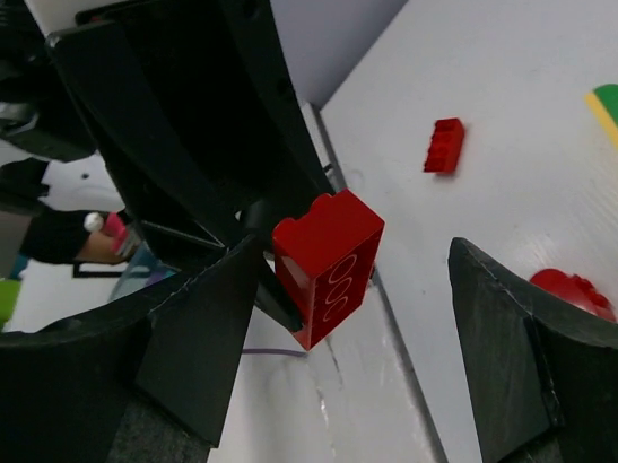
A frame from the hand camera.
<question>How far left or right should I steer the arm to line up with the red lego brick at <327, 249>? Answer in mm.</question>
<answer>Left by 8 millimetres</answer>
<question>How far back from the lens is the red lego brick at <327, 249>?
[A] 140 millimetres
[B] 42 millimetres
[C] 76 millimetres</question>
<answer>A</answer>
